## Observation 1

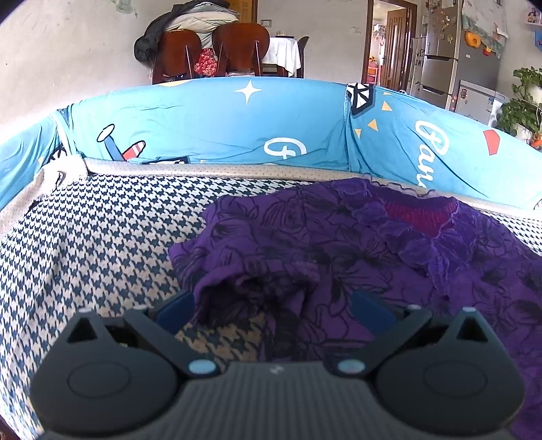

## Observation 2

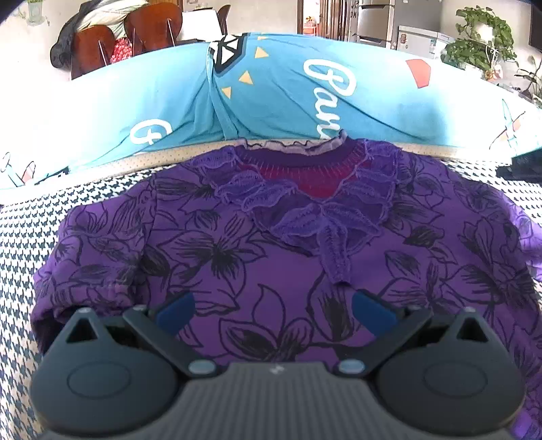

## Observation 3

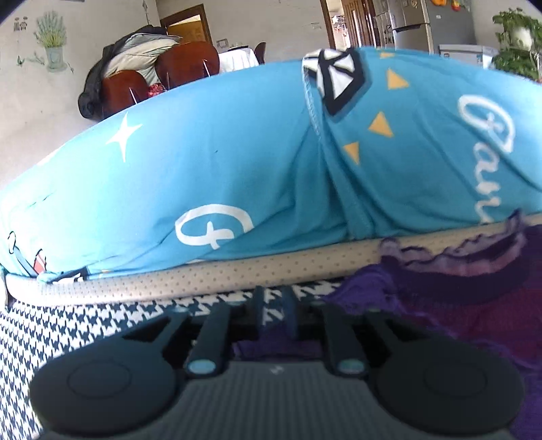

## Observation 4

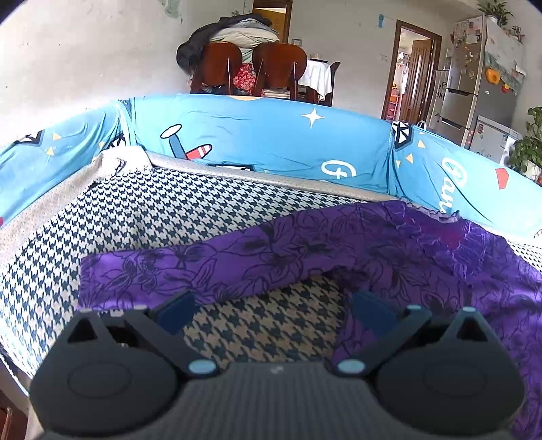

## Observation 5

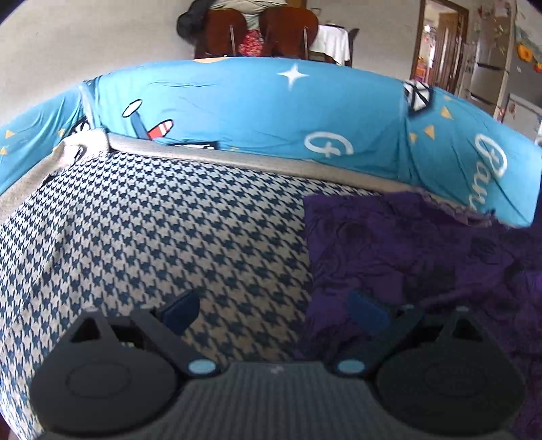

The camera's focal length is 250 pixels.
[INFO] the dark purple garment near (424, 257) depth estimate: 23.7 centimetres.
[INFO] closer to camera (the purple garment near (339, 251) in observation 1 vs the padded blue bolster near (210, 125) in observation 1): The purple garment.
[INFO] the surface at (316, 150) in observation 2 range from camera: 33.1 centimetres.
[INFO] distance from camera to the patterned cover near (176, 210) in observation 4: 43.3 centimetres.
